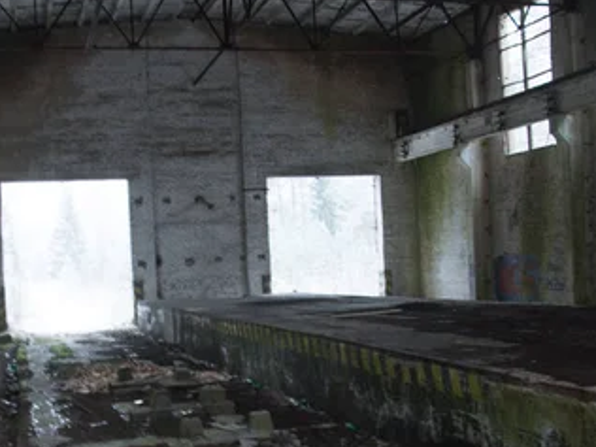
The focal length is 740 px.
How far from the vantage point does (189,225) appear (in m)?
17.8

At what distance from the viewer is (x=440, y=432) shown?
4909mm

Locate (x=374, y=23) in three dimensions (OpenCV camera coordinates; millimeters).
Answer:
(1881, -5020, 19078)

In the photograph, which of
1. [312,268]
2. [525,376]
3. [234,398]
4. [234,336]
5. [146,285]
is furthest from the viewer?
[312,268]

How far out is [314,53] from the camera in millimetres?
19034

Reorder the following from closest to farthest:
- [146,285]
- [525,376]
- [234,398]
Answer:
1. [525,376]
2. [234,398]
3. [146,285]

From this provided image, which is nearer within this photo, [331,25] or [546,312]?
[546,312]

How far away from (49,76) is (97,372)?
9.97 metres

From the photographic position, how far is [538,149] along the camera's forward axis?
50.8 ft

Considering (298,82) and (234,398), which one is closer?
(234,398)

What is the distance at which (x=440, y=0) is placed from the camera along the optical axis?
16349 millimetres

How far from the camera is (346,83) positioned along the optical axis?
63.3 ft

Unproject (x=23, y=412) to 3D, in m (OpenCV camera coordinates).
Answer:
(-2.75, 1.89, 7.08)

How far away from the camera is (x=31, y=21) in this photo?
16.6m

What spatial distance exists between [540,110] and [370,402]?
28.9 ft

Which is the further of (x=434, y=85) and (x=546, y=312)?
(x=434, y=85)

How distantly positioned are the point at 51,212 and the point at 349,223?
15788 mm

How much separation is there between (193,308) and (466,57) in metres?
9.40

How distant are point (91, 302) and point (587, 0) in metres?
26.6

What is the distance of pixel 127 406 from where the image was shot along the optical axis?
23.3 ft

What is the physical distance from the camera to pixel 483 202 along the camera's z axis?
16974 mm

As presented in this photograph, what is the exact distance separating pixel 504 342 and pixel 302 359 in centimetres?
209

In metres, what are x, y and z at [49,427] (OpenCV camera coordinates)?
(-2.24, 1.84, 6.40)
